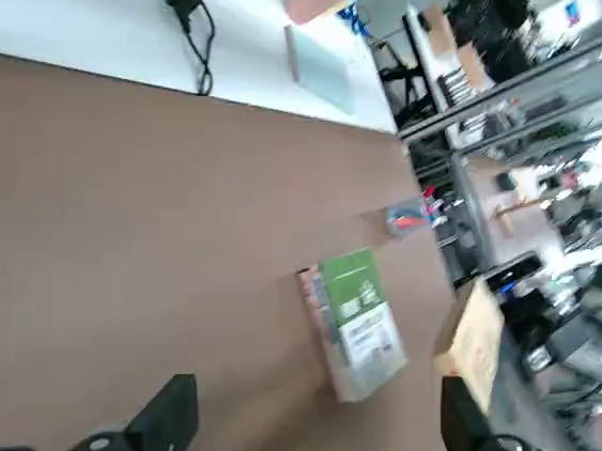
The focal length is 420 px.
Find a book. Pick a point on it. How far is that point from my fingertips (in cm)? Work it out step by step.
Where the fingertips would meet: at (322, 382), depth ≈ 15.6 cm
Book: at (348, 305), depth ≈ 72.1 cm
Forward = object depth − fingertip depth = 72.1 − 15.6 = 56.5 cm
Right of the fingertips ≈ 1.5 cm
Down from the fingertips ≈ 4.9 cm
Total distance = √(forward² + right² + down²) = √(56.5² + 1.5² + 4.9²) = 56.7 cm
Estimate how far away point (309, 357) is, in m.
0.669
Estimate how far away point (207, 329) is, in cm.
52.6
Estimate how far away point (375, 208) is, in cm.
101.0
